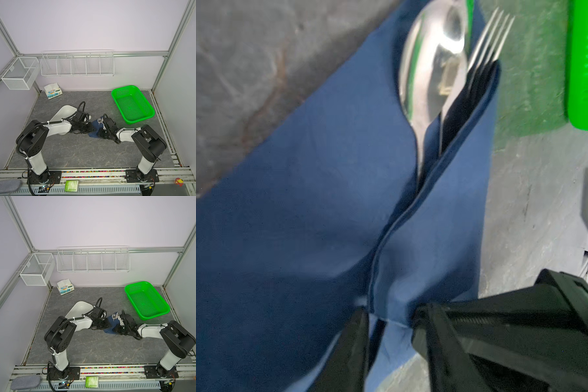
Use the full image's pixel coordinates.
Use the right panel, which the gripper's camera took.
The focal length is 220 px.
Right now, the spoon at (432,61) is 10.3 cm from the gripper tips.
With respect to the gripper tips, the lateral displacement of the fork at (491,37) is 6.1 cm right.
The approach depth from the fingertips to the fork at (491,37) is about 9.6 cm.
